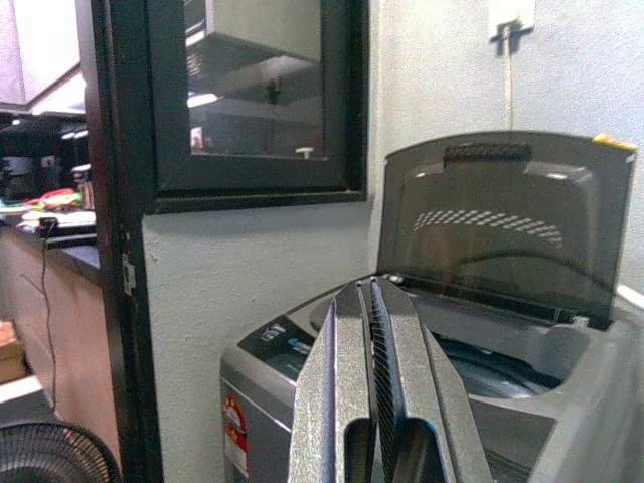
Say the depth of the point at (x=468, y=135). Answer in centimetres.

70.6

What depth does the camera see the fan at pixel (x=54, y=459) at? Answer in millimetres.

821

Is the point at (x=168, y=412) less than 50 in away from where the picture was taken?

Yes

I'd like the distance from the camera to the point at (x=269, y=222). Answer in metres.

0.836

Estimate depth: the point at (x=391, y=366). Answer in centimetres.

7.6

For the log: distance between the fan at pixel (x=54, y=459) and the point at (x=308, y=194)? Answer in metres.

0.751

